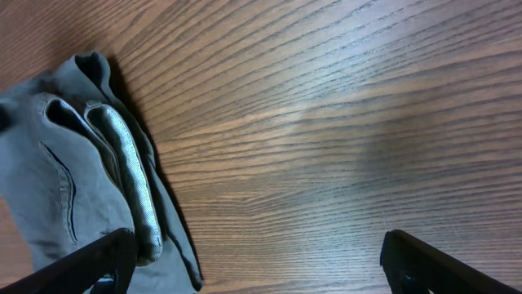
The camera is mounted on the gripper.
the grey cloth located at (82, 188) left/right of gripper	Left
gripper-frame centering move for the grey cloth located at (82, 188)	Left 19.9 centimeters, down 9.5 centimeters
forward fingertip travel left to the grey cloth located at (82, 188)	17.6 centimeters
